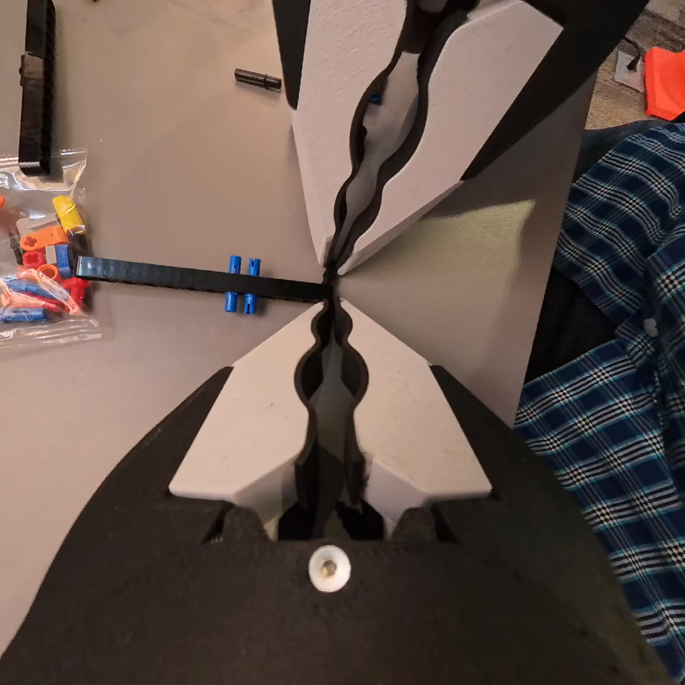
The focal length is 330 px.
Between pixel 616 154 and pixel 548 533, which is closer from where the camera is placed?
pixel 548 533

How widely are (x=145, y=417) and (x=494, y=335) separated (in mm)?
161

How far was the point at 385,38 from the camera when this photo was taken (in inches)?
3.43

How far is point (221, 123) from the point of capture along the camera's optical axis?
0.164m

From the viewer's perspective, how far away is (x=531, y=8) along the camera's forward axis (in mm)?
80

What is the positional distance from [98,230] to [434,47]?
0.480 feet

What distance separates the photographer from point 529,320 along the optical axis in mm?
171

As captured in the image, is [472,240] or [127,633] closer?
[127,633]

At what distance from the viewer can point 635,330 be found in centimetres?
19.0

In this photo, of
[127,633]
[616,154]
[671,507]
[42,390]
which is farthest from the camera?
[616,154]

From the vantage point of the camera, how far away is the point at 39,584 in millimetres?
114

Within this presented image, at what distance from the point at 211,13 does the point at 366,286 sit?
0.571ft

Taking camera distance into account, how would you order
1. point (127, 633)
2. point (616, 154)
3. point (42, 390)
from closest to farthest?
point (127, 633) < point (42, 390) < point (616, 154)

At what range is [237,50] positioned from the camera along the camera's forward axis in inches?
6.86

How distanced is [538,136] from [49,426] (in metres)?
0.283

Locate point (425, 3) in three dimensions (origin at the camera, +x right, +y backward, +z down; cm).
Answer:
(2.5, -10.1, -10.3)

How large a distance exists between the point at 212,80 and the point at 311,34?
0.369 ft

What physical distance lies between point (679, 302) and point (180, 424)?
0.190 meters

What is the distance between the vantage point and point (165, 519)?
58mm

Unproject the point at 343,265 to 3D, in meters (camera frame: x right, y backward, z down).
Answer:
(0.000, -0.148, -0.034)

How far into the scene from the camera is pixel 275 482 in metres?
0.067

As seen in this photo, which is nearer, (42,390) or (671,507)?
(42,390)

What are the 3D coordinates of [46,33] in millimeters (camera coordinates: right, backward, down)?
(-139, -148, -144)
